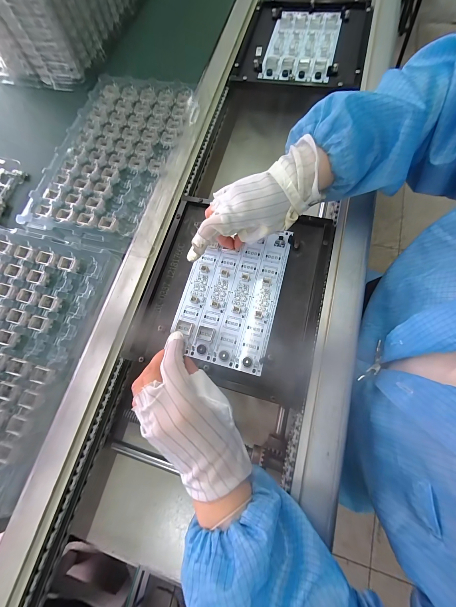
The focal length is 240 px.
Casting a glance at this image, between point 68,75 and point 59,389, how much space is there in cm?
56.6

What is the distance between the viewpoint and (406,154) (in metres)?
0.236

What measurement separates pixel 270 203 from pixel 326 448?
0.891ft

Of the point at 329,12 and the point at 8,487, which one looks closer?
the point at 8,487

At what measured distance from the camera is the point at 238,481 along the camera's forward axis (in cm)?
20.7

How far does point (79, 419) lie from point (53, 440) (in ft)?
0.116

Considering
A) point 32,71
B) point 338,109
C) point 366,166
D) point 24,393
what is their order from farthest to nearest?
point 32,71 → point 24,393 → point 366,166 → point 338,109

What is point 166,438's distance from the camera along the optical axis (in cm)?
20.4

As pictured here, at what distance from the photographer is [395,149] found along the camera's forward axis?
23.5cm

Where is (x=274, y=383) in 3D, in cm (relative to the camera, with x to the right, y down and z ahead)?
(5.7, 9.8, 29.5)

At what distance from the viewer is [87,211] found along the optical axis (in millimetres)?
371

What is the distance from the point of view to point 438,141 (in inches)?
10.03

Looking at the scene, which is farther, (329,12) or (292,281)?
(329,12)

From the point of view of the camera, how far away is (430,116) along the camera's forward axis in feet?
0.814

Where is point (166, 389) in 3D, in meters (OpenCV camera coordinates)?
(-0.054, 0.076, 0.213)

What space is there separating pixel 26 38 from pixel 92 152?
0.776 ft

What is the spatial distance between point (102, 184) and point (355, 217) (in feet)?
1.287

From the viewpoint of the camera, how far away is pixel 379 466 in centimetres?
25.7

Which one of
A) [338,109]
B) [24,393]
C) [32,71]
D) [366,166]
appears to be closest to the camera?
[338,109]

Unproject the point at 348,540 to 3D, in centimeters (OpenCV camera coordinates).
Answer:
(42.3, 83.5, 85.2)

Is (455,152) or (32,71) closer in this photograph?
(455,152)

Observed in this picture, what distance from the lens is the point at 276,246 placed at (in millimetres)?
350

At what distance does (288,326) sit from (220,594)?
0.241 meters
